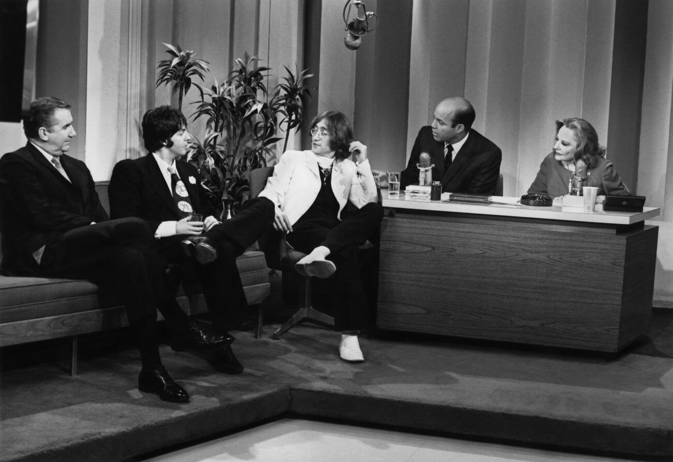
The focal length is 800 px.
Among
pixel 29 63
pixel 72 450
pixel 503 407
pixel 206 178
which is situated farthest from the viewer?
pixel 206 178

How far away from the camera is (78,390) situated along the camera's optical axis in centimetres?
308

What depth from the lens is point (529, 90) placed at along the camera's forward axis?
213 inches

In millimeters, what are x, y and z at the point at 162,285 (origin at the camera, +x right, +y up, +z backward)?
(-704, -219, -3217)

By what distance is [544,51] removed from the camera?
5348 millimetres

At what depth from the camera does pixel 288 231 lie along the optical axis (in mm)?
3979

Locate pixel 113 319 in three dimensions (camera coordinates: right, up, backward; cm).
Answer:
(-93, -37, -330)

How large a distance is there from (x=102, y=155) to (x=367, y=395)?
261 centimetres

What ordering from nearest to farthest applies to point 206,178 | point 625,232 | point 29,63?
point 29,63 → point 625,232 → point 206,178

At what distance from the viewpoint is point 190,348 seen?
12.3 ft

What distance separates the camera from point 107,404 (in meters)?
2.92

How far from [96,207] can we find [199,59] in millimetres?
1824

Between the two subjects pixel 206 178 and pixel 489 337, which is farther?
pixel 206 178

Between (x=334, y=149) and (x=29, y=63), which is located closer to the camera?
(x=29, y=63)

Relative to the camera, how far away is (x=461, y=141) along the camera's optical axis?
4.82 metres

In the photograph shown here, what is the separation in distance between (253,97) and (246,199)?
68 cm

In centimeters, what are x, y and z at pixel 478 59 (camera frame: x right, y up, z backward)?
(98, 118, -548)

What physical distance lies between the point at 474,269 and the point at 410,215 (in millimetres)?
415

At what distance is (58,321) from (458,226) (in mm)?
1875

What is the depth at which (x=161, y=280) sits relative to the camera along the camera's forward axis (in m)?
3.21

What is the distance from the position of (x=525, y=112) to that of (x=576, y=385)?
2.52 m

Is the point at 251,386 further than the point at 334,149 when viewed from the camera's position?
No

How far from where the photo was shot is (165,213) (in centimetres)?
367
